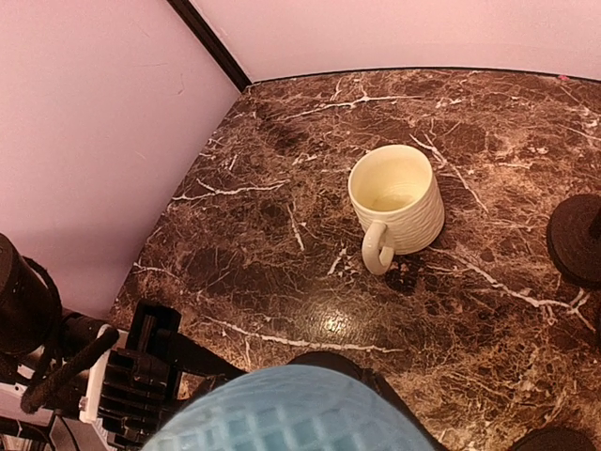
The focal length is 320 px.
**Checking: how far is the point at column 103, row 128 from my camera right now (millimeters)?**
Around 549 millimeters

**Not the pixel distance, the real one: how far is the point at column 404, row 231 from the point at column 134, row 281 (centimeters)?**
Around 51 centimeters

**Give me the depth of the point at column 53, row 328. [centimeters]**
Around 16 centimeters

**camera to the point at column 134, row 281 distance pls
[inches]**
Around 23 inches

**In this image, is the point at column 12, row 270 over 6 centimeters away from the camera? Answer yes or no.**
Yes

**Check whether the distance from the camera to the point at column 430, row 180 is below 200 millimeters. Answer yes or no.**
No

